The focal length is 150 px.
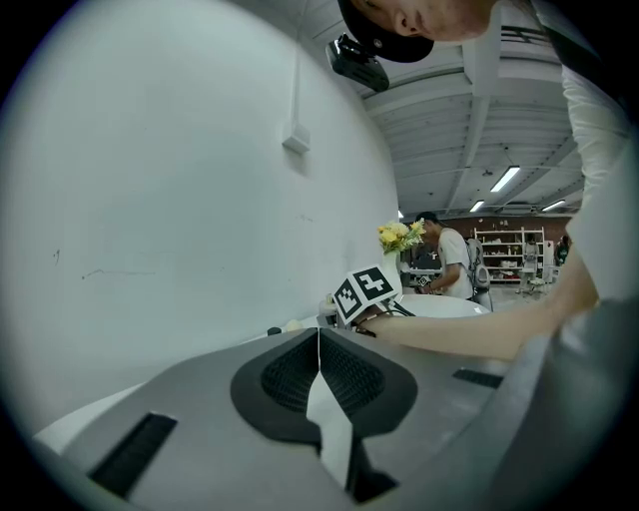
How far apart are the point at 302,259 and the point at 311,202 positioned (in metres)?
0.203

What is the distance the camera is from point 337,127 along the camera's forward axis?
26.63 inches

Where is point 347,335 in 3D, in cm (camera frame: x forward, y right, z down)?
(9.5, 2.0, 5.6)

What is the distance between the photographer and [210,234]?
26.2 cm

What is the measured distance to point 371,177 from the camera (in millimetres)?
1068

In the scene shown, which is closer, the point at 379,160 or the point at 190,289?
the point at 190,289

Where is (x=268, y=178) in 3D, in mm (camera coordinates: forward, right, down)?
(367, -134, -204)

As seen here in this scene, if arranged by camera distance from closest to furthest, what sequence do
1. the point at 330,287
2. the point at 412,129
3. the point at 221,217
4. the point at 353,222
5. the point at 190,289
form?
the point at 190,289, the point at 221,217, the point at 330,287, the point at 353,222, the point at 412,129

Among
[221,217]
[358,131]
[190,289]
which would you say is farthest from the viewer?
[358,131]

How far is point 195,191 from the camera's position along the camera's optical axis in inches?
9.15

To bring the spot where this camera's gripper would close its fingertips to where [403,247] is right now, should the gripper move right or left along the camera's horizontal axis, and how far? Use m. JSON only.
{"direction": "right", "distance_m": 0.295}

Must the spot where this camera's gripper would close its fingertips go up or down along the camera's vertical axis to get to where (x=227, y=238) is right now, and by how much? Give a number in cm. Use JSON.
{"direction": "up", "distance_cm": 8.8}

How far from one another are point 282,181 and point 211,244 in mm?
261

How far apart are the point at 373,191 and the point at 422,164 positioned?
2299 mm

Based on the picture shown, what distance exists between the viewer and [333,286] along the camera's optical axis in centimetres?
61.0

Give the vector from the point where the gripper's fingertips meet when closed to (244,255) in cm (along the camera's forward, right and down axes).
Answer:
(21.2, -17.6, -5.2)

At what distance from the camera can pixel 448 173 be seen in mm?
2342

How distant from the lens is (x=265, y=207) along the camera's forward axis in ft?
1.194

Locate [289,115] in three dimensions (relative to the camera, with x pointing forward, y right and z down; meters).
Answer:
(0.411, -0.102, -0.486)

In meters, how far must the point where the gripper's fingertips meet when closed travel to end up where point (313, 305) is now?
0.417

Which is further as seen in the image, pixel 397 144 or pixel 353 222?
pixel 397 144

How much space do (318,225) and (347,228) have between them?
23.5 centimetres

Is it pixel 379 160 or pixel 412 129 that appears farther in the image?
pixel 412 129

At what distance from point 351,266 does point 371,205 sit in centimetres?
54.4

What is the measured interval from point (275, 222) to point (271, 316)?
253 millimetres

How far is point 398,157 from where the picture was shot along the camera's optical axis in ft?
7.143

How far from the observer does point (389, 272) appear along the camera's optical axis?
1.711 feet
